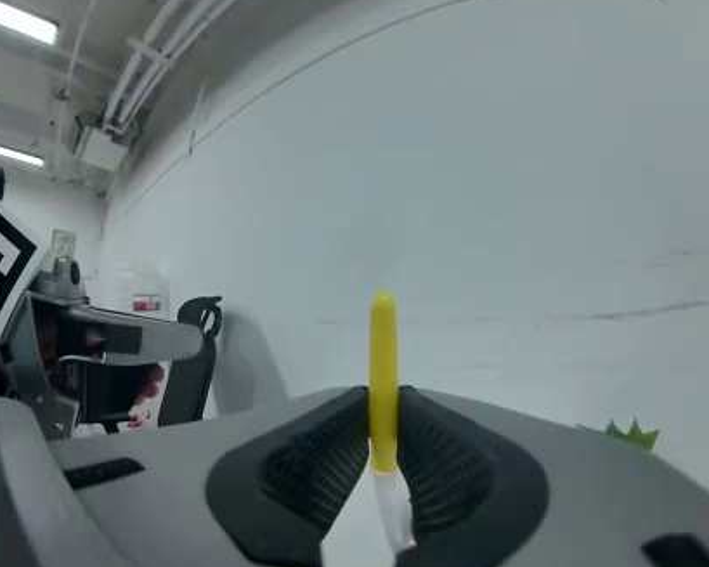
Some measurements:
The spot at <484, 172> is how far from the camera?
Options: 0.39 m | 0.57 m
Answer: 0.57 m
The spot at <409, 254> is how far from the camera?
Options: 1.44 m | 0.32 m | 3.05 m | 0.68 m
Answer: 0.68 m
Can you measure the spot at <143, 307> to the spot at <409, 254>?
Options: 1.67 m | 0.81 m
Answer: 1.67 m
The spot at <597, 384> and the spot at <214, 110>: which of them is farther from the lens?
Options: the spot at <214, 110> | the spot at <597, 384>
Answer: the spot at <214, 110>
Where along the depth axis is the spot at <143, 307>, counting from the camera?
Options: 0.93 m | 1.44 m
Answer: 1.44 m
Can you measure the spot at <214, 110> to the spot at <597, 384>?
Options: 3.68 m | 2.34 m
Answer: 2.34 m
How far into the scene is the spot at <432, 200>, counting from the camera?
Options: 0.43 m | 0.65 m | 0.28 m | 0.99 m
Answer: 0.65 m
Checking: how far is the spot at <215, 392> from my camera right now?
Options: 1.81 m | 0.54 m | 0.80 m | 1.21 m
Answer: 1.21 m
